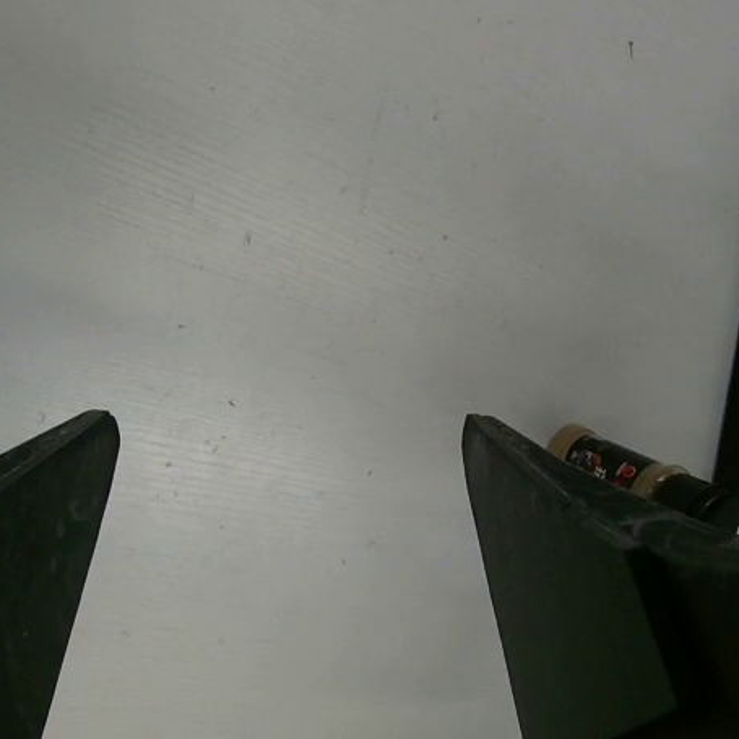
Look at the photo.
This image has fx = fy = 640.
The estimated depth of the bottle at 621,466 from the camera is 0.366 m.
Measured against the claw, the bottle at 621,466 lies right.
